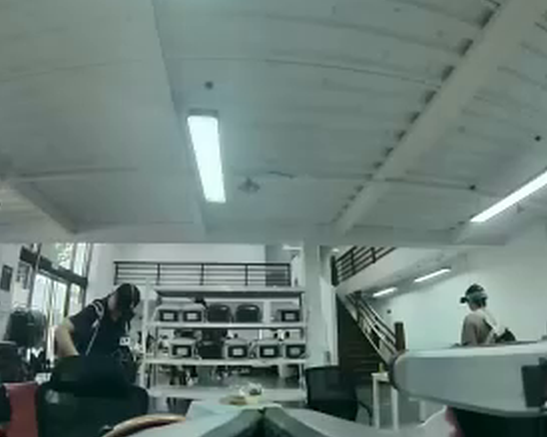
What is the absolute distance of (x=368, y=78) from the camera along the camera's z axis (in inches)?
79.00

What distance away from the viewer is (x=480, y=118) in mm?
2248

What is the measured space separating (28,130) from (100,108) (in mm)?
761

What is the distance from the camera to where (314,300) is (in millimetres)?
3771

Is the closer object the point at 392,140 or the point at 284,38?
the point at 284,38

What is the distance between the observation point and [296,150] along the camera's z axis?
2.77 meters

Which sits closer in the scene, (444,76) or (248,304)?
(444,76)

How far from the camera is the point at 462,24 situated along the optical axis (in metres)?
1.54

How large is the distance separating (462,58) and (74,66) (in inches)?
99.66

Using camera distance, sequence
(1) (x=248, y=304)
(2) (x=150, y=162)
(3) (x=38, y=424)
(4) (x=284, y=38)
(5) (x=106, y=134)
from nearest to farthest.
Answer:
(3) (x=38, y=424), (4) (x=284, y=38), (5) (x=106, y=134), (2) (x=150, y=162), (1) (x=248, y=304)

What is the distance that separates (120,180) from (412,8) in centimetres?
291.6

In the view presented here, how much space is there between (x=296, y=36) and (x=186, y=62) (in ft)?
2.30

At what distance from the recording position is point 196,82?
1979mm

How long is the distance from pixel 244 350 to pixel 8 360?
415.8 centimetres

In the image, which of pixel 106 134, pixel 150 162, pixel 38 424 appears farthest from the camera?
pixel 150 162

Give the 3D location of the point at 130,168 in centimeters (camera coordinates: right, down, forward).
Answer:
(-139.9, -52.0, 281.1)

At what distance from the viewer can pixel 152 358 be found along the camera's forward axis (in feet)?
9.89

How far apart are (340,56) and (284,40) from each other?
0.38 meters

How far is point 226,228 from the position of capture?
4178 mm

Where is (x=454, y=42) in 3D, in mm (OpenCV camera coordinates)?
(1142, -1150, 1669)

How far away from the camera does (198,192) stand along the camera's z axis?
10.736 ft

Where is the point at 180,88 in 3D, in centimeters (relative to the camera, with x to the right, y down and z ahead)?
(-63.9, -92.5, 201.8)

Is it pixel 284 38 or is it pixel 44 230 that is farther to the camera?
pixel 44 230
